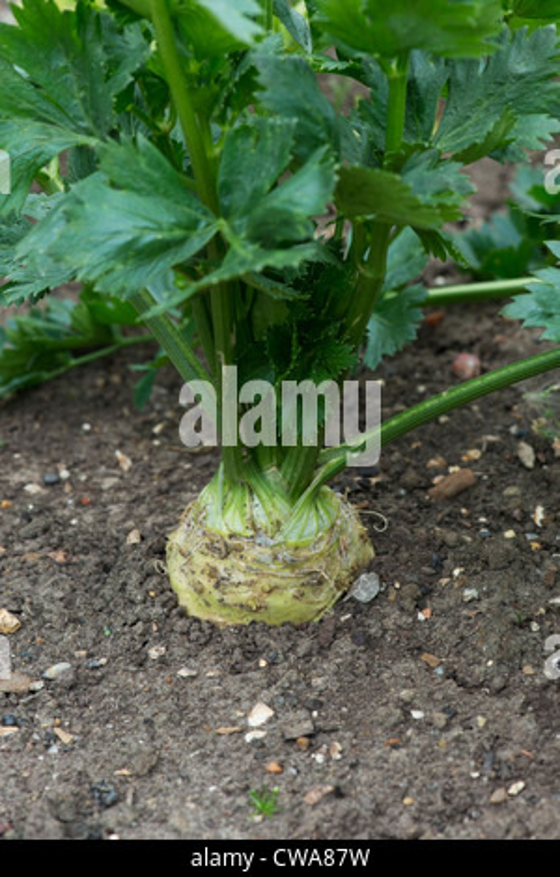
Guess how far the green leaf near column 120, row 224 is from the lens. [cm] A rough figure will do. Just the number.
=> 74
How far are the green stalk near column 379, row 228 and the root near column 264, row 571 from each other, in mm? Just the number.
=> 200
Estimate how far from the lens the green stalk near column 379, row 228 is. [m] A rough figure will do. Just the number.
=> 0.82
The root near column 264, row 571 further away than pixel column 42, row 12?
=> yes
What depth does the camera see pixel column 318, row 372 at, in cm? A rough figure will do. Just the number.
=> 83
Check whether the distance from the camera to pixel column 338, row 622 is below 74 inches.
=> yes
